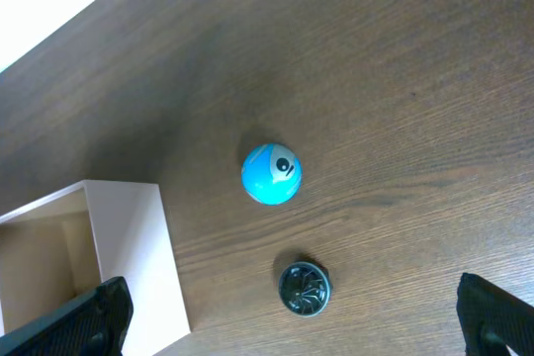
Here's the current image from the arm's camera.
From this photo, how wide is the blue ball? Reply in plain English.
The blue ball is roughly 5.7 centimeters across.
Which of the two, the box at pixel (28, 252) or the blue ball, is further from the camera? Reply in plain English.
As for the box at pixel (28, 252) and the blue ball, the farther away is the box.
